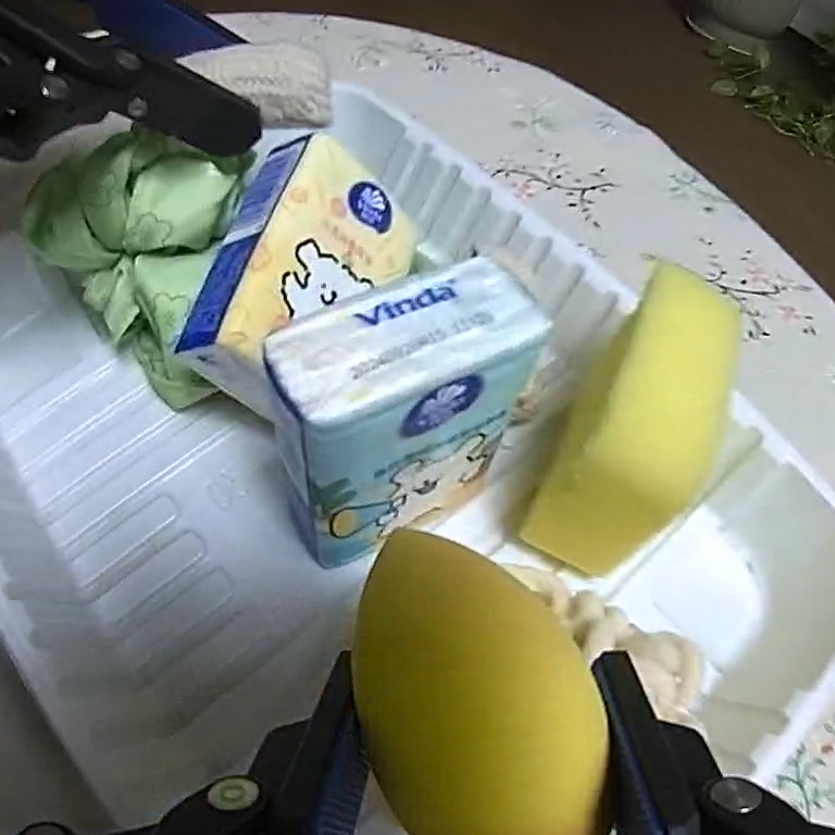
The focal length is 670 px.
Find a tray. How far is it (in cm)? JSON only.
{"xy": [65, 497], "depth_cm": 16.8}
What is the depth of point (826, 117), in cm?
115.7
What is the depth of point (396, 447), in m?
0.132
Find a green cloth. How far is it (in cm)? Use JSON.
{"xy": [119, 214], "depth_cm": 15.1}
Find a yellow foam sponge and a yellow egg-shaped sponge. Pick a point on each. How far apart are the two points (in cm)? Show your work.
Yellow foam sponge: pixel (637, 418), depth ~ 13.4 cm
Yellow egg-shaped sponge: pixel (478, 714), depth ~ 9.1 cm
Gap in the image plane ~ 5.8 cm
Depth gap = 13.4 - 9.1 = 4.3 cm
Straight-line distance = sqrt(gap in the image plane**2 + depth gap**2) = sqrt(5.8**2 + 4.3**2) = 7.2 cm
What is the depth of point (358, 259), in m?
0.172
